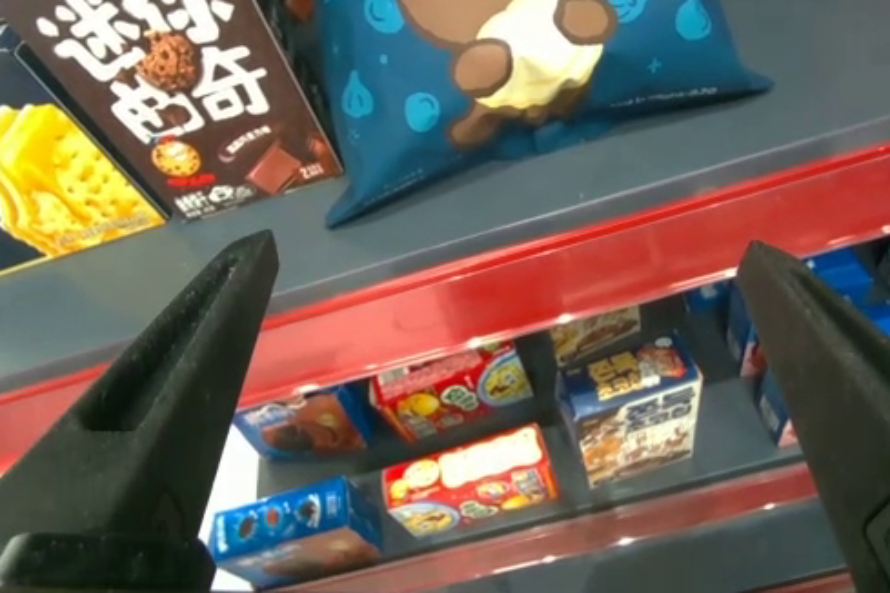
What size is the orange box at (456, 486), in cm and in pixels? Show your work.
Actual size ~ 14.6 cm
Edge pixels: (386, 507), (548, 459)
Apparent size = sqrt((548 - 386)**2 + (507 - 459)**2) = 169 px
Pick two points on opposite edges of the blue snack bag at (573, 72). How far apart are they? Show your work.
Actual size ~ 16.6 cm
Edge pixels: (328, 90), (738, 61)
Apparent size = sqrt((738 - 328)**2 + (90 - 61)**2) = 411 px
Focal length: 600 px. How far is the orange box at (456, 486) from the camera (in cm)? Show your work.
Depth = focal length * actual size / apparent size = 600 * 14.6 / 169 = 51.8 cm
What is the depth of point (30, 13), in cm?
21.8
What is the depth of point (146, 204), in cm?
29.5
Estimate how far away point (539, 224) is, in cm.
24.9
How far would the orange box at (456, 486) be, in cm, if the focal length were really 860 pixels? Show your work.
Depth = focal length * actual size / apparent size = 860 * 14.6 / 169 = 74.3 cm
